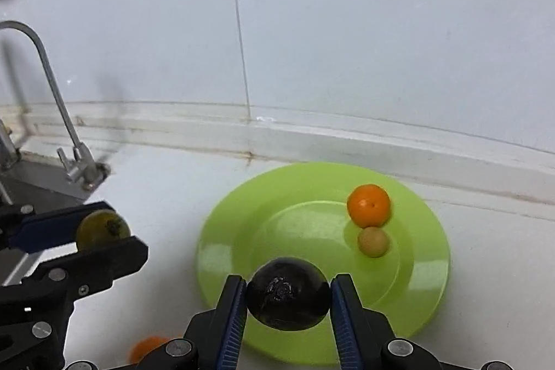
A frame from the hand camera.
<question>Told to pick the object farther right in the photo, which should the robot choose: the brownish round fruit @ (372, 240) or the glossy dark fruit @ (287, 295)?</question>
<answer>the brownish round fruit</answer>
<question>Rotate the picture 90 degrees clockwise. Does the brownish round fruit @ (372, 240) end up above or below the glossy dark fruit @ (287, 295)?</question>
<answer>below</answer>
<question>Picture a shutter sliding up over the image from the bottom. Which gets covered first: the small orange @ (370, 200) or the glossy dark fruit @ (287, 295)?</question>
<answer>the glossy dark fruit</answer>
